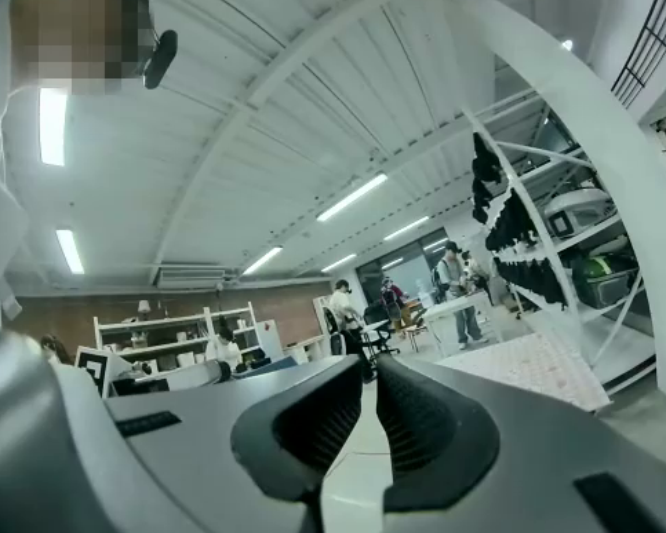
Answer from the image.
Please report the distance between the lens and the tablecloth at (534, 367). Use a full sentence. Answer: The distance from the camera to the tablecloth at (534, 367) is 0.54 m.
Tell me whether the surface at (466, 347) is closer to the camera than the surface at (246, 353). Answer: yes
how far the tablecloth at (534, 367) from the surface at (334, 149)
Use a full sentence. Answer: The 3D distance between the tablecloth at (534, 367) and the surface at (334, 149) comes to 2.70 m.
Find the distance between the surface at (466, 347) and the surface at (254, 167). Use a full sentence. Answer: The actual distance between the surface at (466, 347) and the surface at (254, 167) is close to 3.76 m.
Let me know the depth of the surface at (342, 288). Tell me briefly. Answer: The surface at (342, 288) sits 3.41 m from the camera.
